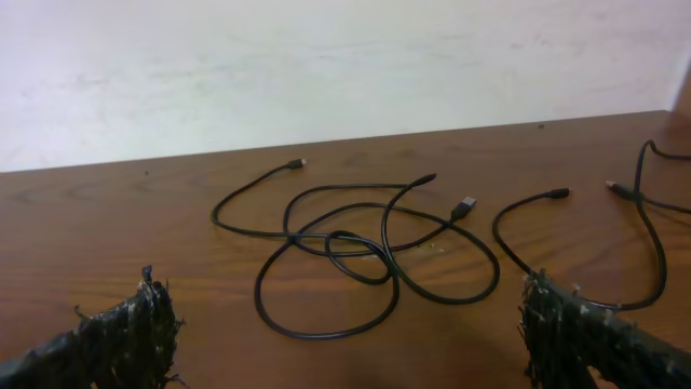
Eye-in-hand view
Say the depth of pixel x=519, y=162. Use inches. Reply in plain English. From where the picture was taken, pixel x=519, y=162 is about 18.9 inches away.
Find the distance between pixel x=683, y=260 and the camera. Use inches. Reply in plain English. Measured from the camera, pixel x=683, y=260 is 11.9 inches away.
Looking at this photo, what's the depth of pixel x=270, y=372 in inches? Reply in plain English. Measured from the camera, pixel x=270, y=372 is 10.1 inches away.
Estimate the camera's range to pixel x=225, y=185. Use inches. Reply in plain English. The camera sees pixel x=225, y=185 at a depth of 20.3 inches.
Distance of pixel x=232, y=83 from the lens in inches? Reply in plain English. The z-distance from the camera to pixel x=232, y=83 is 22.3 inches.
